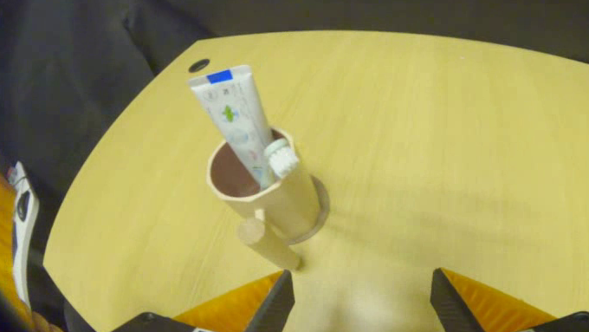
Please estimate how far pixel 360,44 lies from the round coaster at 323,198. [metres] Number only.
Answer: 0.361
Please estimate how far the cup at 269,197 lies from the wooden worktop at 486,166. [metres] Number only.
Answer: 0.248
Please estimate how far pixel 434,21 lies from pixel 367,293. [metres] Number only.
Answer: 0.518
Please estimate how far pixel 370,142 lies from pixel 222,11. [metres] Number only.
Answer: 0.535
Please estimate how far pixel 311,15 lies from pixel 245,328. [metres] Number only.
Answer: 0.592
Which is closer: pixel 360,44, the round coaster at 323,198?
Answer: round coaster at 323,198
